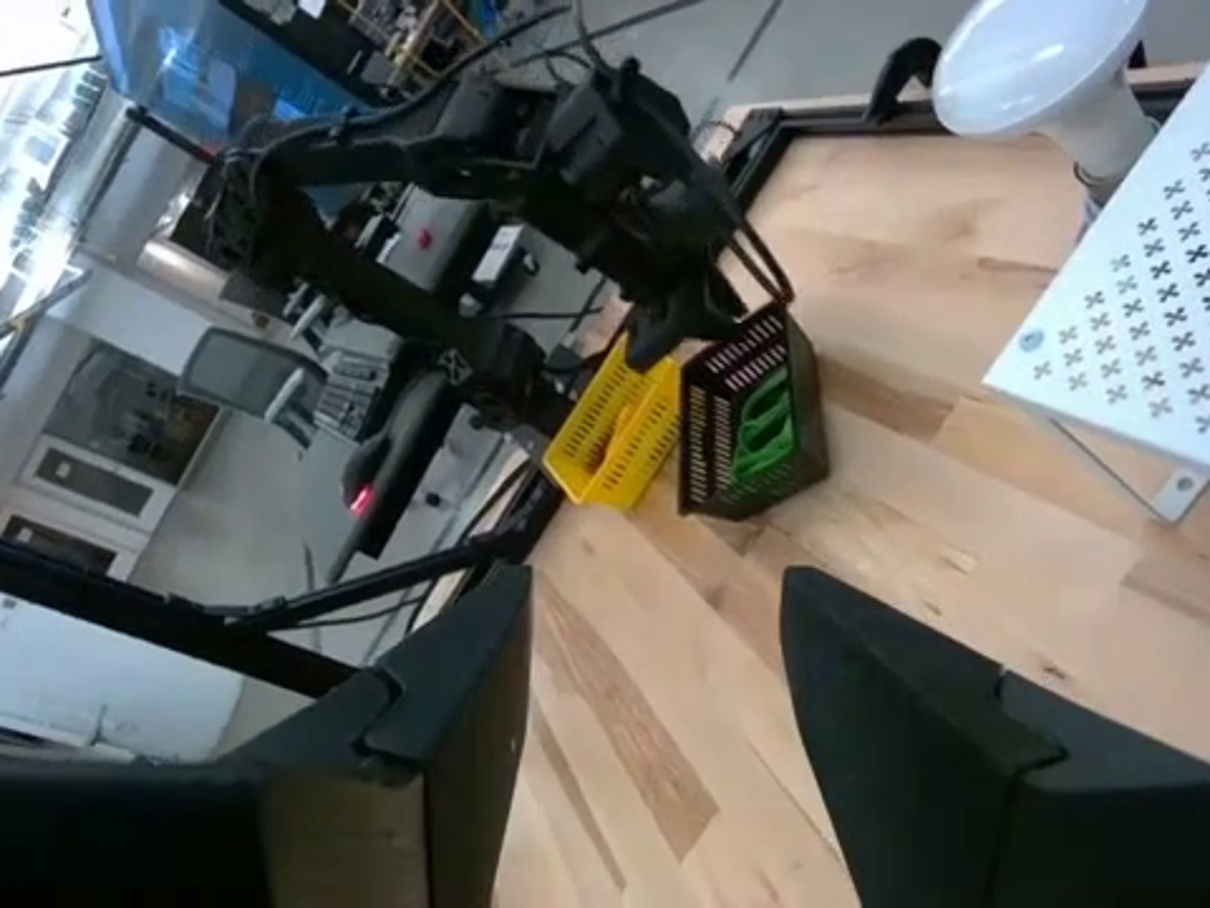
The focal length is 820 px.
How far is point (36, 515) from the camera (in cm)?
470.6
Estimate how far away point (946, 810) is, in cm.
6.6
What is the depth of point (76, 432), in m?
4.690
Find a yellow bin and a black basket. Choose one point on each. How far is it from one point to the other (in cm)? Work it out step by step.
Yellow bin: at (633, 442), depth: about 73.1 cm
Black basket: at (727, 369), depth: about 67.3 cm
Difference in the image plane: about 9.4 cm
Depth difference = 73.1 - 67.3 = 5.8 cm
Distance = sqrt(difference in the image plane^2 + depth difference^2) = sqrt(9.4^2 + 5.8^2) = 11.0 cm
